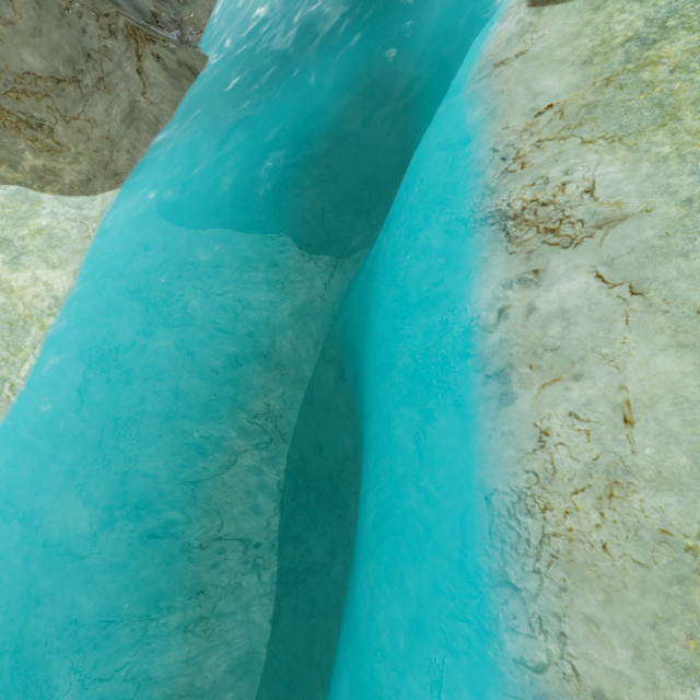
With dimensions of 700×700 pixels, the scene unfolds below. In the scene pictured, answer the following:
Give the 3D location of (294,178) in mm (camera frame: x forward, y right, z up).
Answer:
(14859, -2345, 7267)

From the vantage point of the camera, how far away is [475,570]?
4023mm

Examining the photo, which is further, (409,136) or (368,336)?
(409,136)

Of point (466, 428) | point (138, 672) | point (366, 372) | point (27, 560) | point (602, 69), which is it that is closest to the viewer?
point (466, 428)

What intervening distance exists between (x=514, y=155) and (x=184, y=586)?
44.0 ft

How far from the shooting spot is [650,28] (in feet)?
15.7

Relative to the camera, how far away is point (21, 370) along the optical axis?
10.6 m

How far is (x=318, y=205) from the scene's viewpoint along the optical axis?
48.1ft

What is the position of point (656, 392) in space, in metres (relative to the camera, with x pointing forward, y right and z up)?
(3.39, 2.97, -0.41)

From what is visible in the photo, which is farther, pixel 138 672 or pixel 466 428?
pixel 138 672

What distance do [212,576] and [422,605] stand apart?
8.90 m

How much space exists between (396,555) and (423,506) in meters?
0.90

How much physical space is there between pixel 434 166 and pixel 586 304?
13.4ft

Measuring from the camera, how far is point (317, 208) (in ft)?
47.8

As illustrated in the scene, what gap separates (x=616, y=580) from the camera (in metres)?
3.12

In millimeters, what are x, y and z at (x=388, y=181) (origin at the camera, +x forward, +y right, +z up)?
(13844, 1536, 6684)

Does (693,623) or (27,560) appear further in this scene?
(27,560)

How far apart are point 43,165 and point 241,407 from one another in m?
11.3

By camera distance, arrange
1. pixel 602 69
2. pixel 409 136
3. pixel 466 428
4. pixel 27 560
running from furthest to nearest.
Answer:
pixel 409 136 → pixel 27 560 → pixel 602 69 → pixel 466 428

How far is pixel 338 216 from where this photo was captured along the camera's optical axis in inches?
570

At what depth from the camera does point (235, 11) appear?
14.9 m

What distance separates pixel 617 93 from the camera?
4.70 meters

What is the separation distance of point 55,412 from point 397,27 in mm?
19293
